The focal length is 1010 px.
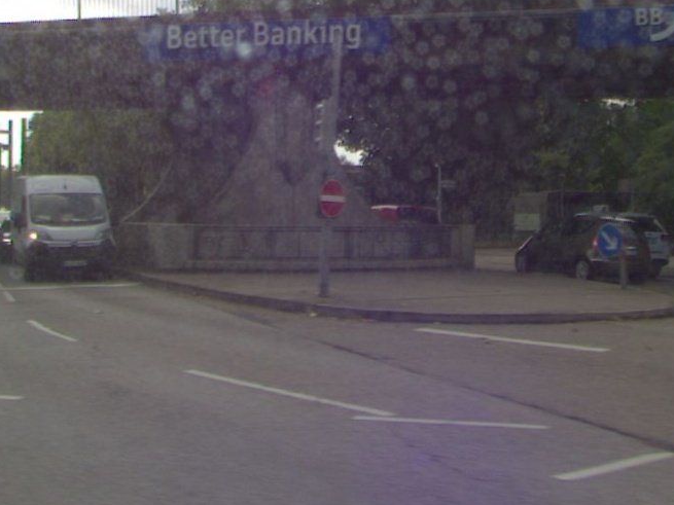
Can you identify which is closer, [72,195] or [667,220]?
[72,195]

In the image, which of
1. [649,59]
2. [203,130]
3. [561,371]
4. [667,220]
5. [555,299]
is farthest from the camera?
[667,220]

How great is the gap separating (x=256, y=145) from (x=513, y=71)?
25.3ft

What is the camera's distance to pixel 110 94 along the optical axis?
32.8 meters

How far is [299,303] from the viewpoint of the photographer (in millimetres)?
15625

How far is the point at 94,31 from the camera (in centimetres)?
2734

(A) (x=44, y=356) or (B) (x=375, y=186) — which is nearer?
(A) (x=44, y=356)

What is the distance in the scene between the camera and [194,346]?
12038mm

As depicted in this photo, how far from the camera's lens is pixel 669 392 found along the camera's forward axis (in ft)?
28.7

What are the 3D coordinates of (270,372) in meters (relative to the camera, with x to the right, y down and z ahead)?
(-0.66, 1.13, 9.97)

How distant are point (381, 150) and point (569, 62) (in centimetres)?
3552

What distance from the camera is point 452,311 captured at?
14.6 meters

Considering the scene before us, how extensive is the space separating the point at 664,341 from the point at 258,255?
12533 millimetres

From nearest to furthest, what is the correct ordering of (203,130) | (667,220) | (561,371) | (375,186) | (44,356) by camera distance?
(561,371), (44,356), (203,130), (667,220), (375,186)

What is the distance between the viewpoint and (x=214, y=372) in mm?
10000

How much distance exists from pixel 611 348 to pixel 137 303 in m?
9.02

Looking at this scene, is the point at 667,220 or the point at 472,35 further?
the point at 667,220

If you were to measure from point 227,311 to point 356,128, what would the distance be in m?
44.7

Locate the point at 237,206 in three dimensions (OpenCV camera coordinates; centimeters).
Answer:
(-267, -120, 2697)

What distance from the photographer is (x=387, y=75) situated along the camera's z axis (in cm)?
2852

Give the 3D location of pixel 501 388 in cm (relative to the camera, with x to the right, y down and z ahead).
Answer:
(144, 115, 896)

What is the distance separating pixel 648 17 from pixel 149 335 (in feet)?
52.7

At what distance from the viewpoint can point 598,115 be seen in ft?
210
